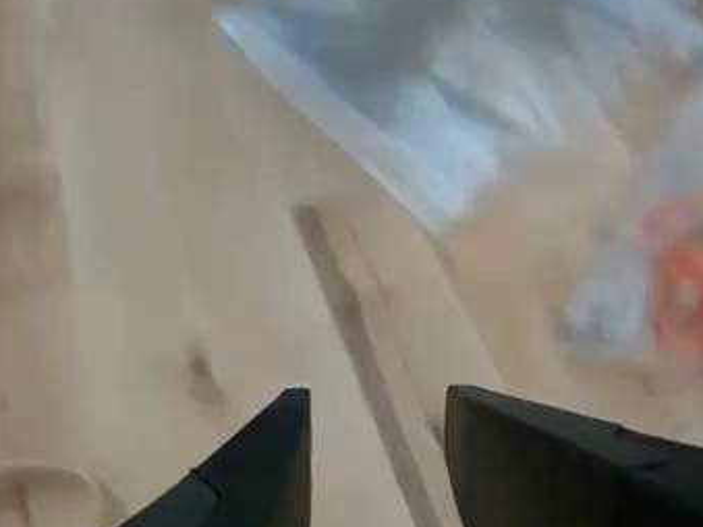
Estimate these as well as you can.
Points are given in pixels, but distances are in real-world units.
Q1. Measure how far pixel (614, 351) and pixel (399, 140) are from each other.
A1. 121 millimeters

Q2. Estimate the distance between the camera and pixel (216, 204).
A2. 276 millimeters

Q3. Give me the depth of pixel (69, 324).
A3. 250 millimeters

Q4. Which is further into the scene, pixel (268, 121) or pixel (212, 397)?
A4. Pixel (268, 121)

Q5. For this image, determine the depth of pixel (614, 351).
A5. 223 millimeters

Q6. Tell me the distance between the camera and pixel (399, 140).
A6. 285 millimeters

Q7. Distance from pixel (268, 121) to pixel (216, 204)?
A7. 49 millimeters

